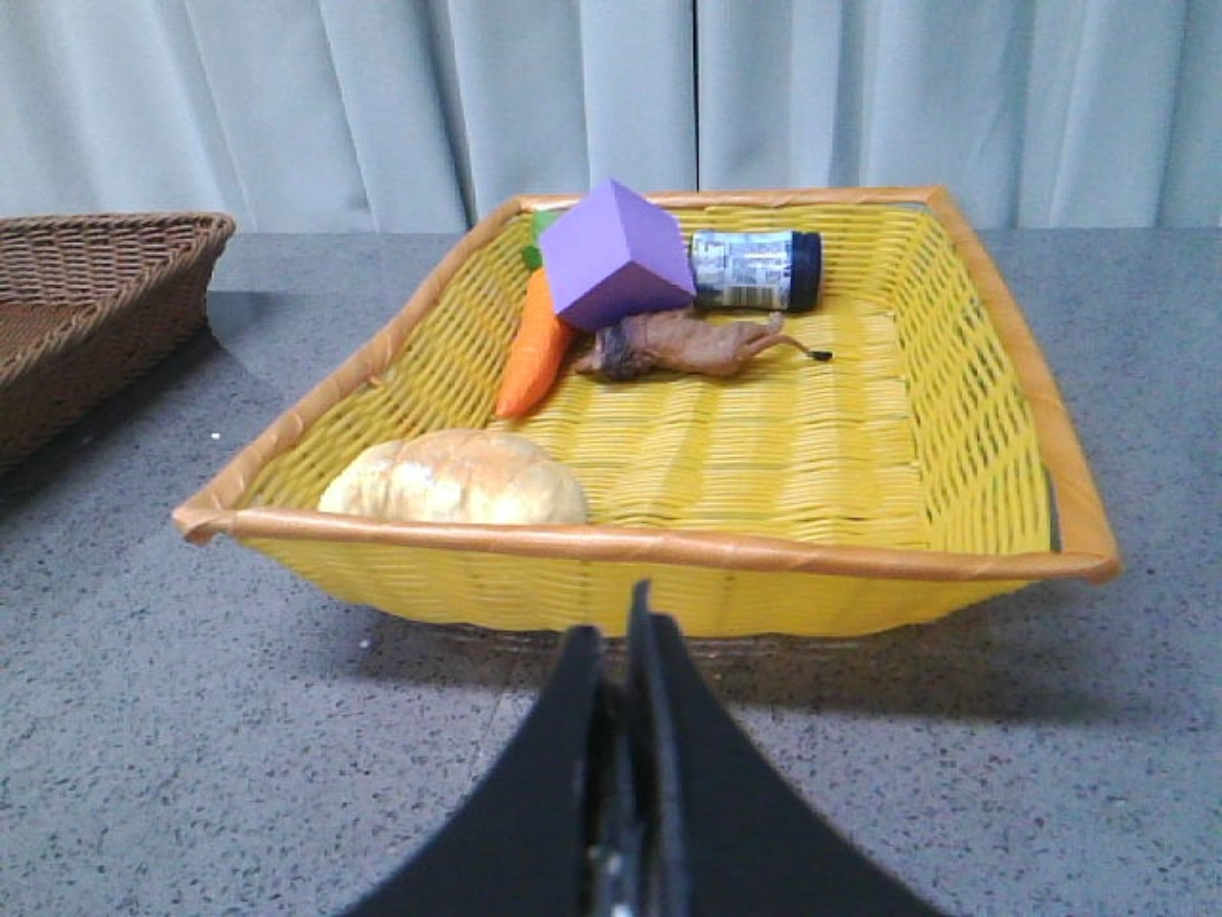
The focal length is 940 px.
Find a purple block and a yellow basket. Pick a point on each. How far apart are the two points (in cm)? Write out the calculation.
Purple block: pixel (613, 253), depth: about 49.5 cm
Yellow basket: pixel (888, 486), depth: about 41.3 cm
Gap across the image: about 16.8 cm
Depth gap = 49.5 - 41.3 = 8.2 cm
Total distance = sqrt(gap across the image^2 + depth gap^2) = sqrt(16.8^2 + 8.2^2) = 18.7 cm
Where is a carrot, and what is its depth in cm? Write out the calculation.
Pixel: (537, 352)
Edges: (514, 340), (564, 353)
Size in pixels = sqrt((564 - 514)^2 + (353 - 340)^2) = 52 px
True size: about 2.8 cm
Distance from the camera = focal length * true size / size in pixels = 940 * 2.8 / 52 = 50.6 cm
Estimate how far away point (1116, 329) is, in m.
0.55
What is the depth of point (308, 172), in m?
0.80
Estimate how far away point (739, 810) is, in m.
0.07
